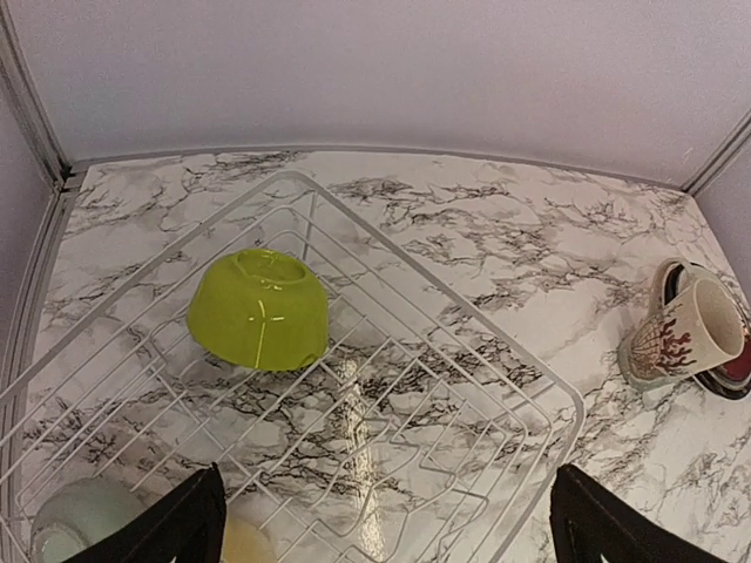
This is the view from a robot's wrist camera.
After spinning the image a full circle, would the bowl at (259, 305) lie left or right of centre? left
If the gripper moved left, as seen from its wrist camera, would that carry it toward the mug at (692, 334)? no
